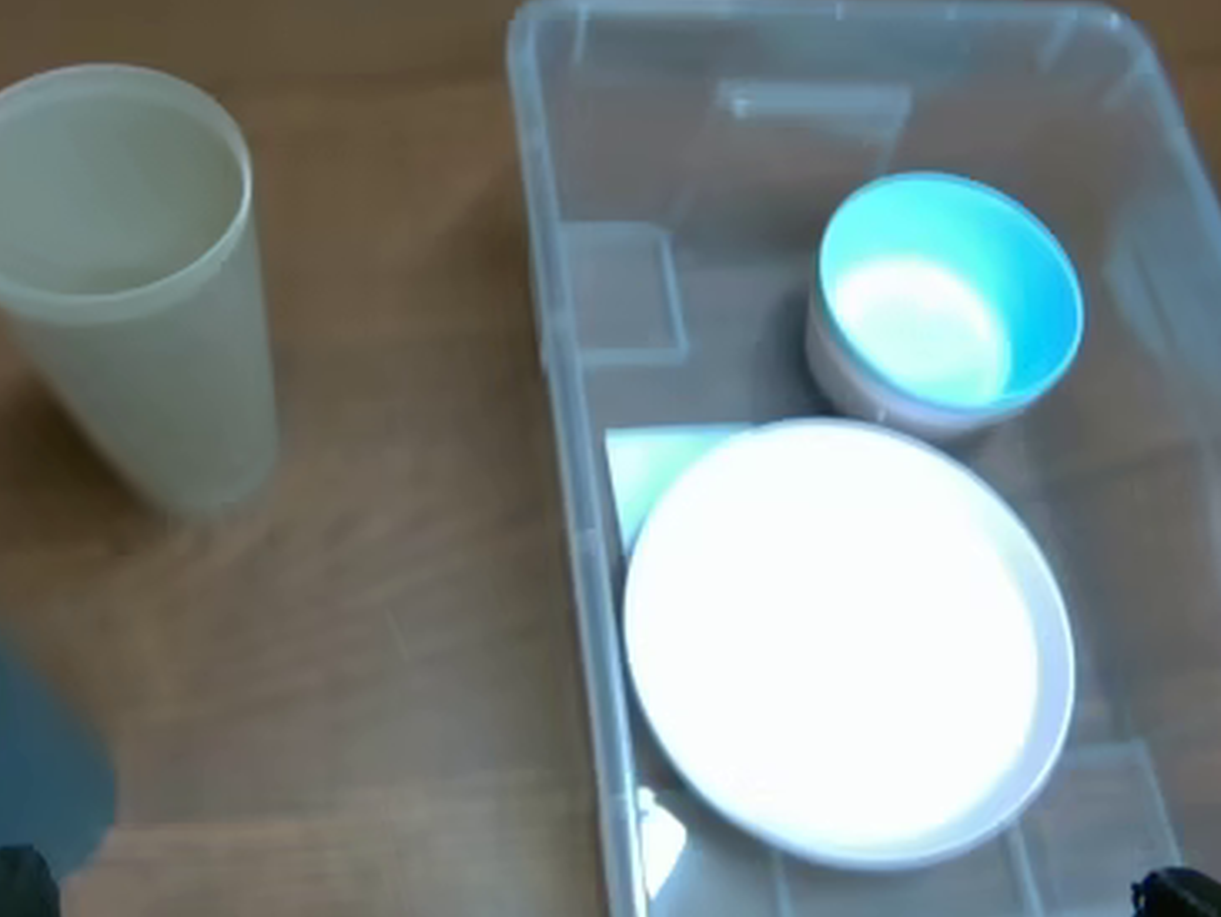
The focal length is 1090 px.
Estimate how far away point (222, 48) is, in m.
0.543
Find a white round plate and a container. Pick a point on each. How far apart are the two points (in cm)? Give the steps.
White round plate: at (844, 604), depth: about 45.8 cm
Container: at (717, 112), depth: about 47.3 cm
Gap in the image plane: about 21.9 cm
Depth gap = 47.3 - 45.8 = 1.5 cm
Total distance = sqrt(gap in the image plane^2 + depth gap^2) = sqrt(21.9^2 + 1.5^2) = 22.0 cm
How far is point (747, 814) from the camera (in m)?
0.406
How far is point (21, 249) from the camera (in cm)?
35.2
